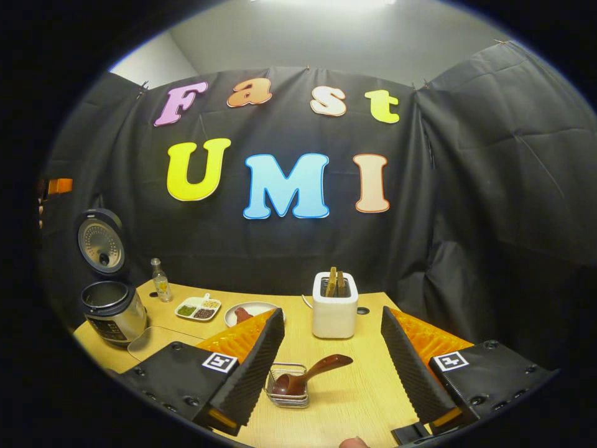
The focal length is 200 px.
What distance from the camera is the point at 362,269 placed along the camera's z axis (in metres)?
0.851

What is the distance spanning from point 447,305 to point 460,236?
334 mm

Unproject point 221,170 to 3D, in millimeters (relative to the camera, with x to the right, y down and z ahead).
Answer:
(-356, -267, 811)

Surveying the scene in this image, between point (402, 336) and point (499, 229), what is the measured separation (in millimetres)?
678

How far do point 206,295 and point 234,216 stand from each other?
408mm

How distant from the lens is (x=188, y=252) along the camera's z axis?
0.826 meters

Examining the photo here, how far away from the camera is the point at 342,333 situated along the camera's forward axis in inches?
17.58

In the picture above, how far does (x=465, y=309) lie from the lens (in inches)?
18.78

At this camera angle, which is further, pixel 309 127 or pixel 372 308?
pixel 309 127

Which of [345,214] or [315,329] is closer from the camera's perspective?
[315,329]

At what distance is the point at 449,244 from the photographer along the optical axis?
0.653 meters

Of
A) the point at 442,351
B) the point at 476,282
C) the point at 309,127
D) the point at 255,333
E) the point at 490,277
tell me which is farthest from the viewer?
the point at 309,127

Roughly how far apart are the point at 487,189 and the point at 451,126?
1.324 feet

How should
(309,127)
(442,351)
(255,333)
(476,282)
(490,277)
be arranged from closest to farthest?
(442,351)
(255,333)
(490,277)
(476,282)
(309,127)

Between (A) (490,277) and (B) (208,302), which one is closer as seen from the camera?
(A) (490,277)

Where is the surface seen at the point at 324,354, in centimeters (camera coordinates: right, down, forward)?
(4.8, 37.4, 39.2)

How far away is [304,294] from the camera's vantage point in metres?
0.859

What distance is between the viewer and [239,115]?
809mm

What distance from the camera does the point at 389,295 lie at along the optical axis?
32.59 inches

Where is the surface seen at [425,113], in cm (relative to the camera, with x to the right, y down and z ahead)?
(66.1, -71.6, 75.8)

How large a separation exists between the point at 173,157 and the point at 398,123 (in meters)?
1.187

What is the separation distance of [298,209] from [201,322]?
633 millimetres

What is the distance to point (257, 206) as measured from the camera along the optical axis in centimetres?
83.4
